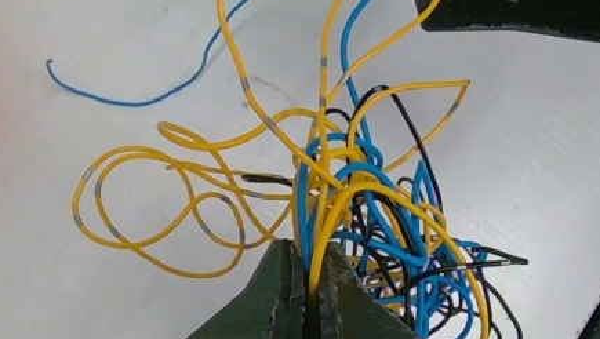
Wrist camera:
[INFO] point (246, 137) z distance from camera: 13.0 inches
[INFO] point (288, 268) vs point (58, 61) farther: point (58, 61)
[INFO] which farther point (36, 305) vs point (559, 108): point (559, 108)
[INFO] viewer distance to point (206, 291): 12.5 inches
